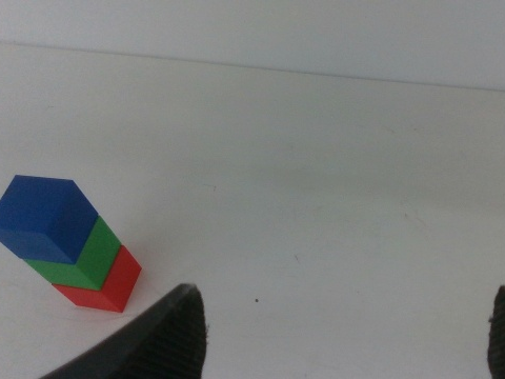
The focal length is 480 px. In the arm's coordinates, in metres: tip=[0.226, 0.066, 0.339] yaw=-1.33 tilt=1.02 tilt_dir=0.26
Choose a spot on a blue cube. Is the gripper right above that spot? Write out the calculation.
Blue cube: at (43, 217)
Going straight down, the gripper lands: below the picture
Offset right in the picture ≈ -0.224 m
Offset up in the picture ≈ 0.156 m
Picture right, in the arm's axes = (cos(yaw), sin(yaw)) = (cos(-1.33), sin(-1.33)) = (0.238, -0.971)
Picture up, in the arm's axes = (-sin(yaw), cos(yaw)) = (0.971, 0.238)
Move = offset right * picture right + offset up * picture up = -0.224 * (0.238, -0.971) + 0.156 * (0.971, 0.238) = (0.098, 0.255) m
Target = tip + move = (0.226, 0.066) + (0.098, 0.255) = (0.324, 0.321) m
Distance to move = sqrt(0.098^2 + 0.255^2) = 0.273 m
Lined up (within 0.02 m)? 0.273 >= 0.02, so no
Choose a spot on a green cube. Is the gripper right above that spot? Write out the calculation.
Green cube: at (85, 274)
Going straight down, the gripper lands: below the picture
Offset right in the picture ≈ -0.220 m
Offset up in the picture ≈ 0.146 m
Picture right, in the arm's axes = (cos(yaw), sin(yaw)) = (cos(-1.33), sin(-1.33)) = (0.238, -0.971)
Picture up, in the arm's axes = (-sin(yaw), cos(yaw)) = (0.971, 0.238)
Move = offset right * picture right + offset up * picture up = -0.220 * (0.238, -0.971) + 0.146 * (0.971, 0.238) = (0.089, 0.248) m
Target = tip + move = (0.226, 0.066) + (0.089, 0.248) = (0.315, 0.314) m
Distance to move = sqrt(0.089^2 + 0.248^2) = 0.263 m
Lined up (within 0.02 m)? 0.263 >= 0.02, so no
